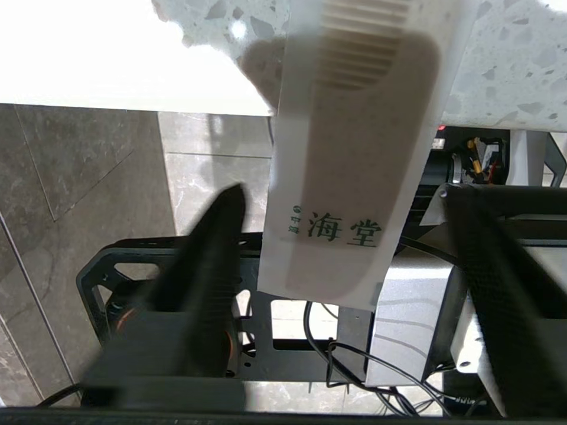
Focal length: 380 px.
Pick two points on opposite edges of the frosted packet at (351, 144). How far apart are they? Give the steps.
Actual size ≈ 3.9 cm
Opposite edges: (275, 130), (427, 158)
Size in pixels = √((427 - 275)² + (158 - 130)²) = 155 px
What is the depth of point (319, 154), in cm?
9.7
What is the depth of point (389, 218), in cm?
10.6
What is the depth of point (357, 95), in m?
0.09
